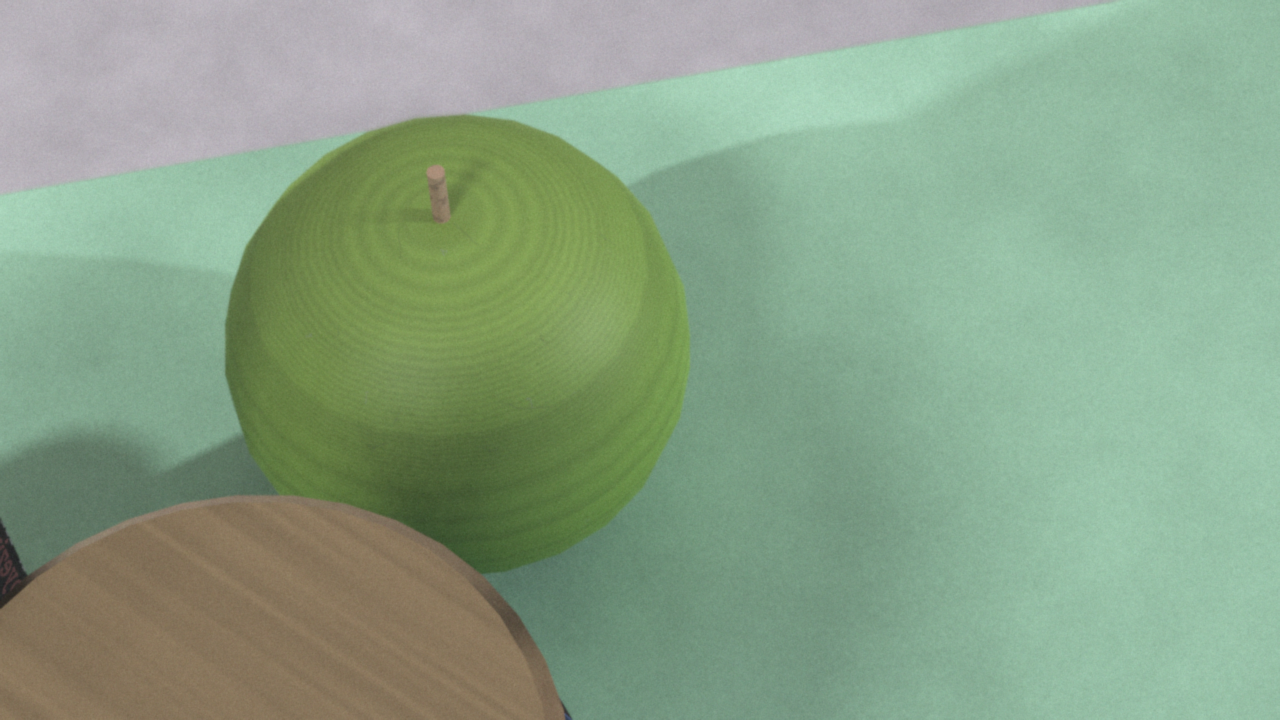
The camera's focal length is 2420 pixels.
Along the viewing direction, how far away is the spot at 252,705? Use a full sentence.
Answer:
Looking through the camera, the spot at 252,705 is about 23.0 cm away.
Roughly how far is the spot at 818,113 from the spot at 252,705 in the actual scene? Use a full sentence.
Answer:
The 3D distance between the spot at 818,113 and the spot at 252,705 comes to 23.0 cm.
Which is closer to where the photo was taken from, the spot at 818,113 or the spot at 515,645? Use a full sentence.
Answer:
In this photo, of the spot at 818,113 and the spot at 515,645, the one closer to the camera is the spot at 515,645.
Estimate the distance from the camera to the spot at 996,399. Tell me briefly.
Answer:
The spot at 996,399 sits 40.2 cm from the camera.
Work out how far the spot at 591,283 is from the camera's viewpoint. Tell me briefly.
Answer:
The spot at 591,283 is at a depth of 34.3 cm.
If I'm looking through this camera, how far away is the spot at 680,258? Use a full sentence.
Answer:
Measured from the camera, the spot at 680,258 is 41.9 cm away.
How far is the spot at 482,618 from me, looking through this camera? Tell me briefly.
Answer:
The depth of the spot at 482,618 is 23.5 cm.
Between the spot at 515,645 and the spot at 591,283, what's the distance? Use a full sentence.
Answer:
Taking depth into account, the spot at 515,645 and the spot at 591,283 are 11.6 cm apart.
